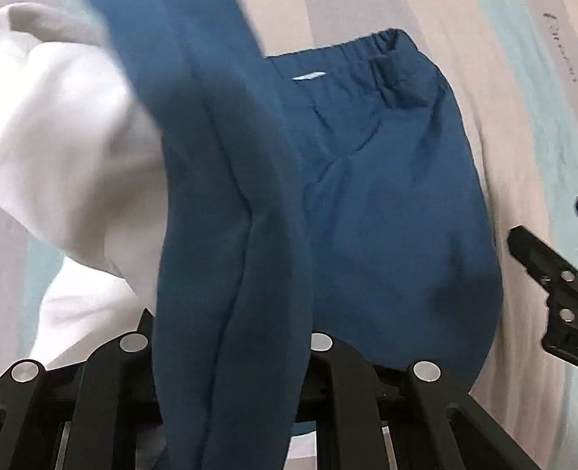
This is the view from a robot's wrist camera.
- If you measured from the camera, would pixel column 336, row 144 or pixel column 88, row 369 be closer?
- pixel column 88, row 369
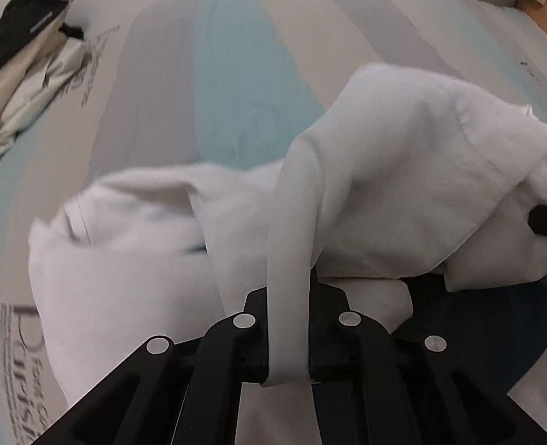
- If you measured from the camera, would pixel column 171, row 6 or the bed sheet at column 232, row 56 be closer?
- the bed sheet at column 232, row 56
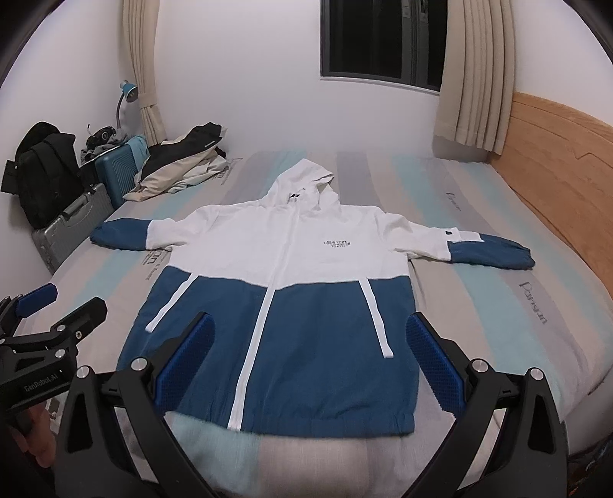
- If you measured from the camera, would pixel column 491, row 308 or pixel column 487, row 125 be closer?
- pixel column 491, row 308
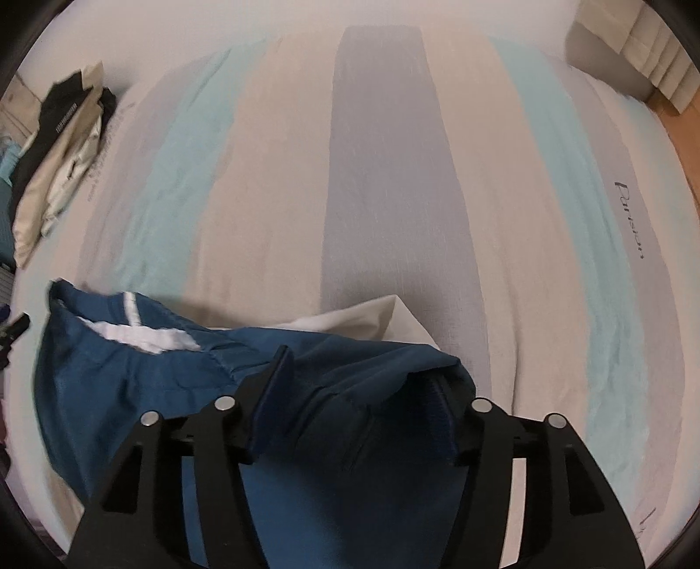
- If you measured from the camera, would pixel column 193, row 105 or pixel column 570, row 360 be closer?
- pixel column 570, row 360
